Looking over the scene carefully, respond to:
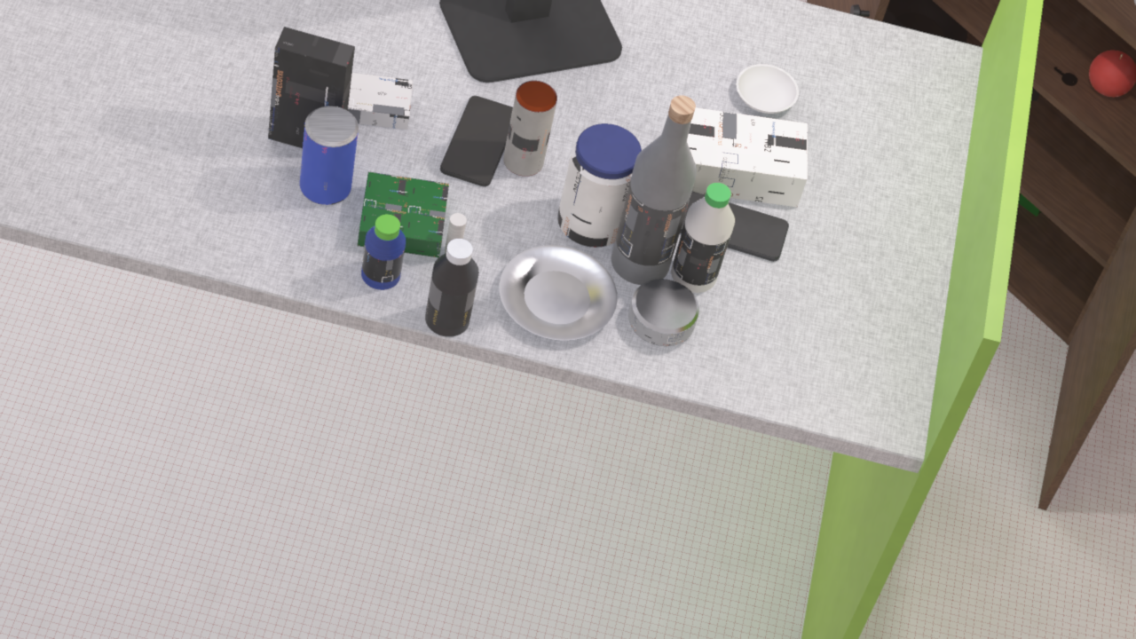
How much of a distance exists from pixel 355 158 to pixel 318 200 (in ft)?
0.314

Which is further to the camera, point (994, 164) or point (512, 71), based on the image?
point (512, 71)

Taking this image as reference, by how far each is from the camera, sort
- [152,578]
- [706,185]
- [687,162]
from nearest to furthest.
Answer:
[687,162] → [706,185] → [152,578]

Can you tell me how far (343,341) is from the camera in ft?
13.426

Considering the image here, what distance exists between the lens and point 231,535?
3.843 metres

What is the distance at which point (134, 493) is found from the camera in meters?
3.862

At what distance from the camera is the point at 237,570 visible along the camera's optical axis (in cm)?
380.8

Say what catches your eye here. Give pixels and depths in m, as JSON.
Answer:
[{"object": "box", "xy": [408, 208], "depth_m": 3.146}, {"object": "bottle", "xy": [383, 254], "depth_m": 3.047}]

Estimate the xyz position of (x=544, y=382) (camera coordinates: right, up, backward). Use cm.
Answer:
(-3.8, -10.2, -410.2)

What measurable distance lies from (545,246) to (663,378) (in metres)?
0.234

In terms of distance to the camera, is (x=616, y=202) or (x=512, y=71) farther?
(x=512, y=71)

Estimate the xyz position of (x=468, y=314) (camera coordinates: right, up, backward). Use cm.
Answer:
(-12.2, 0.6, -305.7)

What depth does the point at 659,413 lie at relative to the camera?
409.8 cm

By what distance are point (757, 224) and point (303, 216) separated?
0.585m

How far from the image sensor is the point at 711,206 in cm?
306.2

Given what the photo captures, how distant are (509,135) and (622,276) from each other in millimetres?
234

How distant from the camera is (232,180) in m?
3.172

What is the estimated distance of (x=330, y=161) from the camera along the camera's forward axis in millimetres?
3098
